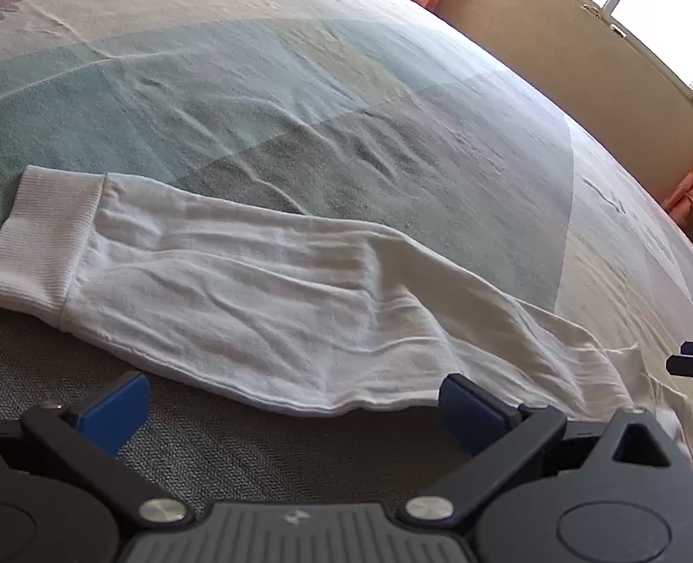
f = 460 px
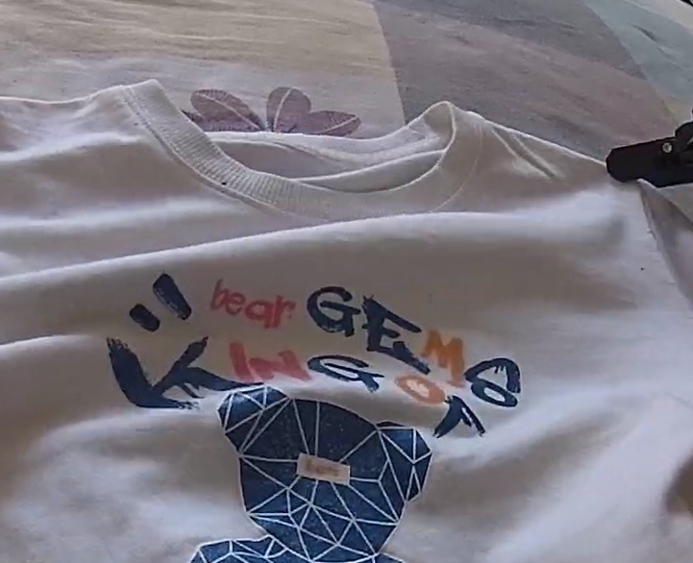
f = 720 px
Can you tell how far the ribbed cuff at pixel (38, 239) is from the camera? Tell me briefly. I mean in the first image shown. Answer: It's roughly 159 mm from the lens.
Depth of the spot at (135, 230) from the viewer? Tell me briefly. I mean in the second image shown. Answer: Looks like 251 mm.
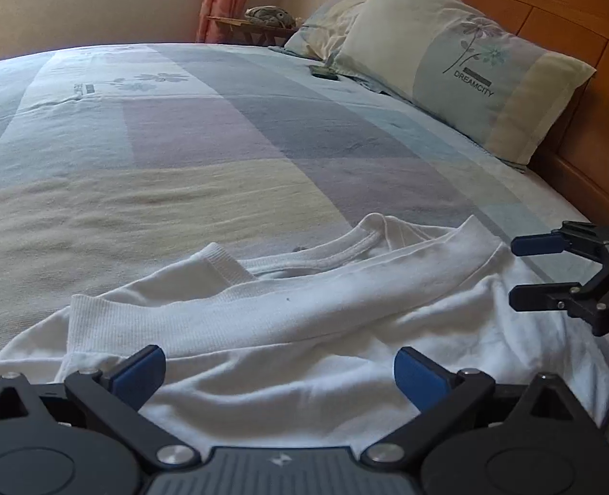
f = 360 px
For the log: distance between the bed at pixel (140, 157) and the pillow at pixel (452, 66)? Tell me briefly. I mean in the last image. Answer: approx 726 mm
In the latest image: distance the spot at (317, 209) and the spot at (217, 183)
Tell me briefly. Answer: The distance is about 97 mm.
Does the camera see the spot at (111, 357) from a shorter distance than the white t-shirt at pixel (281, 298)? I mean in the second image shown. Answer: Yes.
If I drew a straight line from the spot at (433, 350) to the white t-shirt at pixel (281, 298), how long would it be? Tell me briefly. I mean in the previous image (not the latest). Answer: Around 57 mm, point to point.
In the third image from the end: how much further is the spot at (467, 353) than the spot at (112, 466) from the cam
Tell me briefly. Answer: My estimate is 173 mm.
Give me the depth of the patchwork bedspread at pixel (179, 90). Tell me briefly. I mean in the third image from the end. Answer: Roughly 284 mm.
